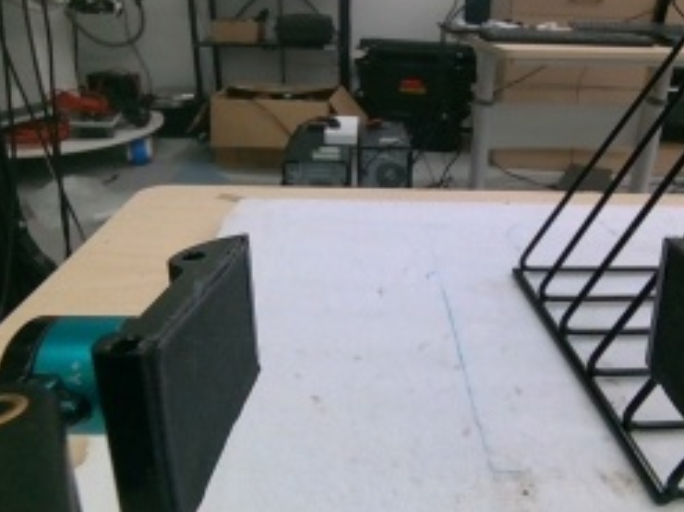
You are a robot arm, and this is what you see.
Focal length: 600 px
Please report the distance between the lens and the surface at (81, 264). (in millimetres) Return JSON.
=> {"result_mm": 391}
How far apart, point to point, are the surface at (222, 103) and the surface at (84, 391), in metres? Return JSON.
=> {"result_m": 2.590}
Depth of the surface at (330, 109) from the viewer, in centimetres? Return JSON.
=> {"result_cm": 250.9}
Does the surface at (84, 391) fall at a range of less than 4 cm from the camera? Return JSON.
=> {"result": false}
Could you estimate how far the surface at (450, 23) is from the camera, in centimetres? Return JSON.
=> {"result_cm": 174.4}
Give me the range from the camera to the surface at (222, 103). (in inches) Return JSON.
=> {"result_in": 100.1}
